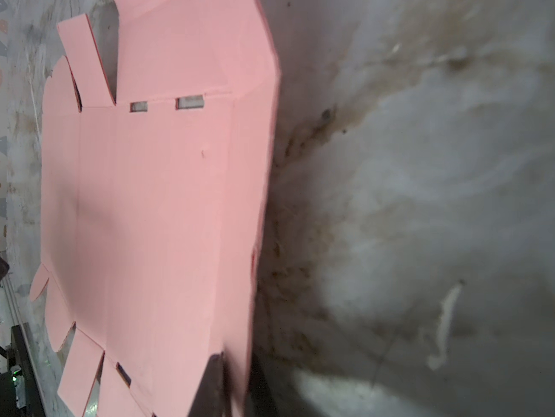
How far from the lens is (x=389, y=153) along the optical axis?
7.1cm

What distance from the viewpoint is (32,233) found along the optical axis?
0.312 metres

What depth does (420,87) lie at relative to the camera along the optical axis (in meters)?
0.067

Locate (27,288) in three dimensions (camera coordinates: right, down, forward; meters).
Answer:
(-0.341, 0.102, 0.343)

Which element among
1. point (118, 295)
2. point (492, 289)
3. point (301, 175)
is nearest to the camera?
point (492, 289)

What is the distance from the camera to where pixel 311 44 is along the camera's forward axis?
0.263 ft

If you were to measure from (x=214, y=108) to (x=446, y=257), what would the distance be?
76 millimetres

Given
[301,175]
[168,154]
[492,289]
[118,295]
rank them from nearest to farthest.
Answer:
[492,289]
[301,175]
[168,154]
[118,295]

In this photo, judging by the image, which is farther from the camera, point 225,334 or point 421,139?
point 225,334

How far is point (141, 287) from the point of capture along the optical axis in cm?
13.3

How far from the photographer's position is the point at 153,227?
0.124 m

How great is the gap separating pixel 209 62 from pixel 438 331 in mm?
97

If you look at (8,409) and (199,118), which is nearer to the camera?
(199,118)

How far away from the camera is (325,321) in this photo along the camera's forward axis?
83mm

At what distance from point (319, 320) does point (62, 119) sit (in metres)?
0.240

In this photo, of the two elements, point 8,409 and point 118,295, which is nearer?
point 118,295

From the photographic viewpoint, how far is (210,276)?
10.3 cm

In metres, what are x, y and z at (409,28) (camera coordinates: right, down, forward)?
(0.028, -0.037, 0.068)

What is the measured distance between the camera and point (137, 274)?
0.442 ft

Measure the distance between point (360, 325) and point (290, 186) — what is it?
3.9cm

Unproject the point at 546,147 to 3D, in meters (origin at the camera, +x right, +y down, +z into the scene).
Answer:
(0.045, -0.010, 0.057)

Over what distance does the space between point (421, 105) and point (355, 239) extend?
1.25 inches
